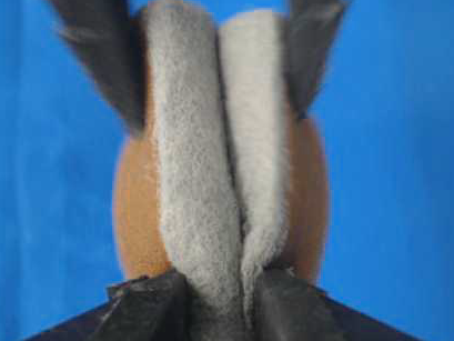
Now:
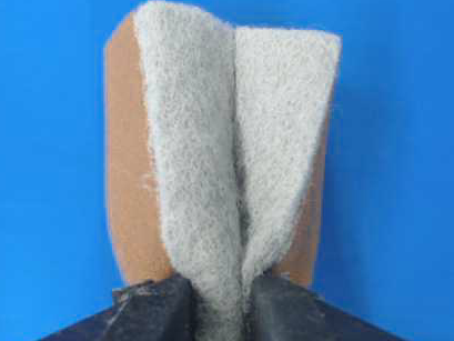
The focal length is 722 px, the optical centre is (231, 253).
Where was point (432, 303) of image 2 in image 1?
out of view
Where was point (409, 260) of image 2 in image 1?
out of view
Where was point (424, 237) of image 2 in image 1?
out of view
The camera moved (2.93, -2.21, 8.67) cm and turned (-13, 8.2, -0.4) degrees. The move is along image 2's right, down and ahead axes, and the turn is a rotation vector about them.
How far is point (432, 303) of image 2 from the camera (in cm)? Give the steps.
Same point in image 1: out of view, so can't triangulate
Depth by eye ≈ 20.0 cm
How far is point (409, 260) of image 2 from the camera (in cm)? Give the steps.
Same point in image 1: out of view, so can't triangulate
Depth by eye ≈ 20.1 cm
